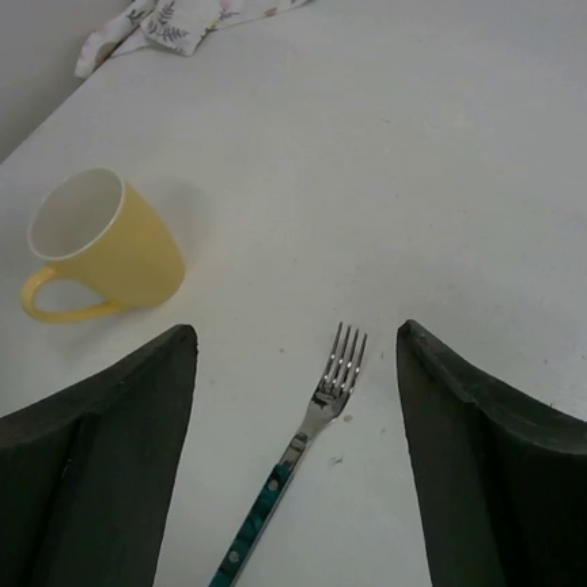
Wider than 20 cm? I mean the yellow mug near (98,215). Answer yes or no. No
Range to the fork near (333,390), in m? 0.35
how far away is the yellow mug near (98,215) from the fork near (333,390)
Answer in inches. 9
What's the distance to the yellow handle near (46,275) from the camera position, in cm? 37
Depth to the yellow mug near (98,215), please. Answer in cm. 41
